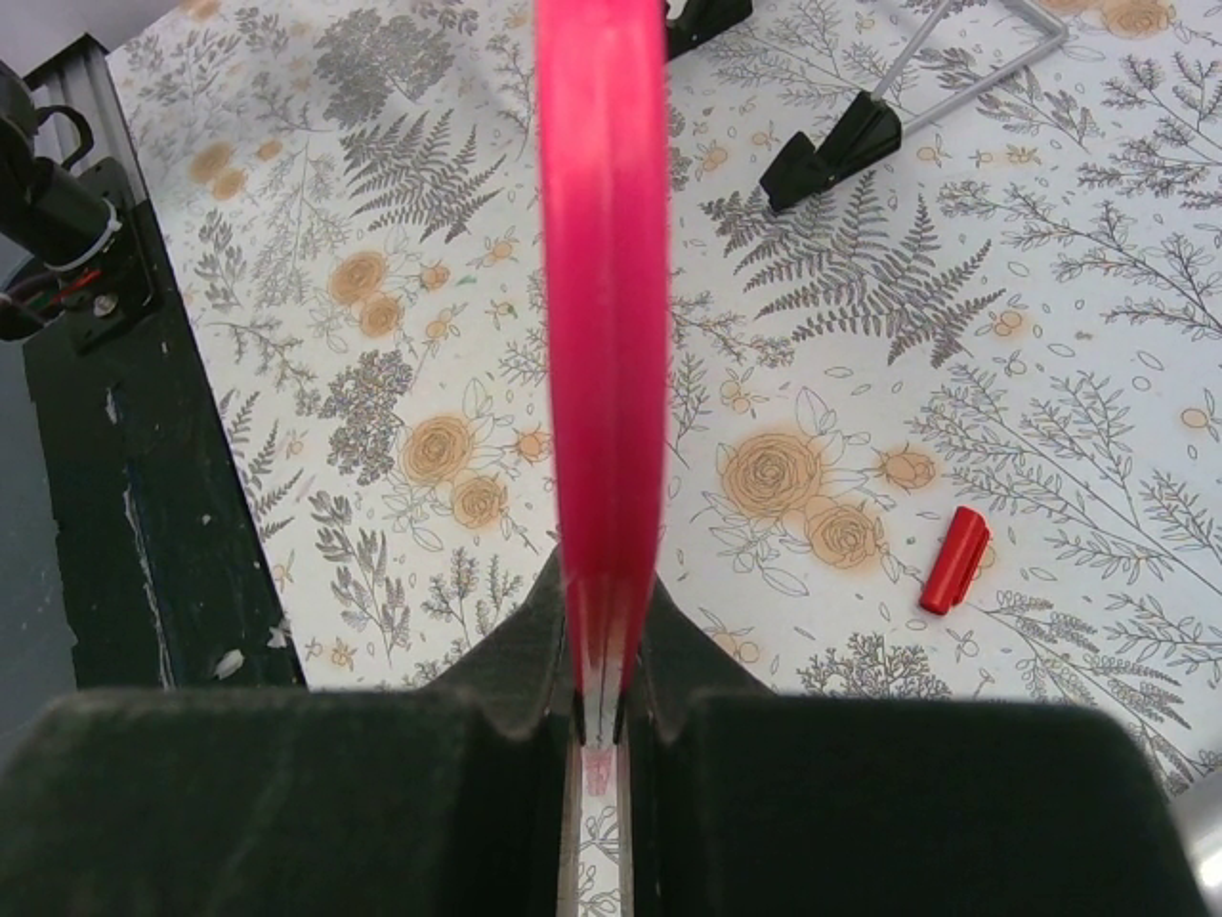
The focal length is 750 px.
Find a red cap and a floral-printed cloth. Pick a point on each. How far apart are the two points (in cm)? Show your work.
Red cap: pixel (965, 543), depth ≈ 28.5 cm
Floral-printed cloth: pixel (982, 325), depth ≈ 32.7 cm
Gap in the image plane ≈ 9.5 cm
Depth gap = 32.7 − 28.5 = 4.2 cm
Total distance = √(gap in the image plane² + depth gap²) = √(9.5² + 4.2²) = 10.4 cm
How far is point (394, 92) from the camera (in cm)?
53.1
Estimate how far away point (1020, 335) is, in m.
0.320
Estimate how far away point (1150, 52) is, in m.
0.359
